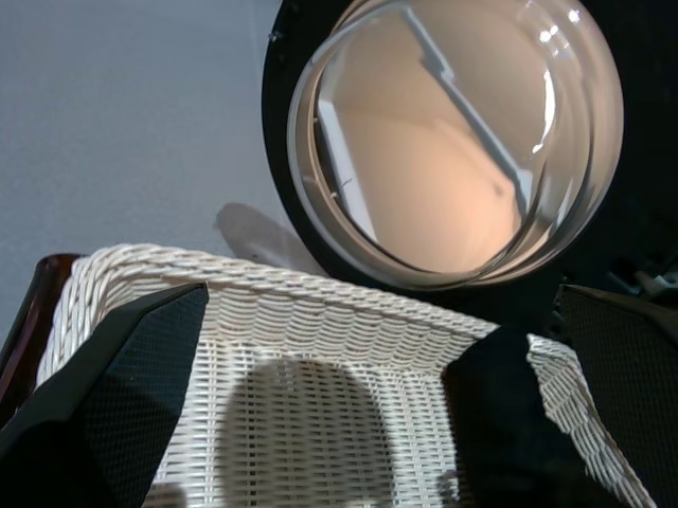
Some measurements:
point (572, 156) or point (152, 439) farther away: point (572, 156)
point (288, 421) distance from lens: 26 cm
point (568, 461) → point (600, 356) length: 25 cm
spatial distance point (663, 323) to point (572, 156): 26 cm
depth of point (607, 35): 26 cm
point (600, 356) depth value: 9 cm
sensor-to-point (568, 461) distance: 29 cm
